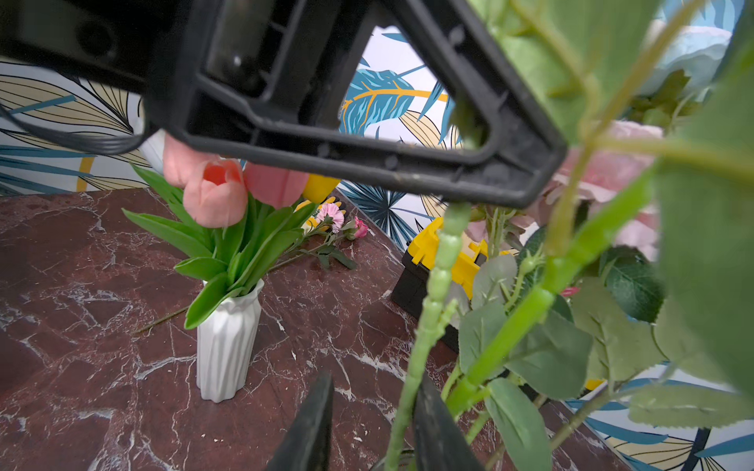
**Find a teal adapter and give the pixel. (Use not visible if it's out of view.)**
not visible

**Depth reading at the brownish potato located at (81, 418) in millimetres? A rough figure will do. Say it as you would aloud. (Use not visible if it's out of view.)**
not visible

